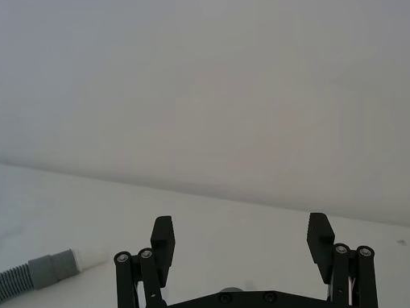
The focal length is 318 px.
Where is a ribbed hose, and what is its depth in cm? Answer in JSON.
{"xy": [17, 278], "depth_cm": 27.9}
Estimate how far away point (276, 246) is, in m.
0.37
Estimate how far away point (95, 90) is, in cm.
45.0
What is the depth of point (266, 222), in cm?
40.7
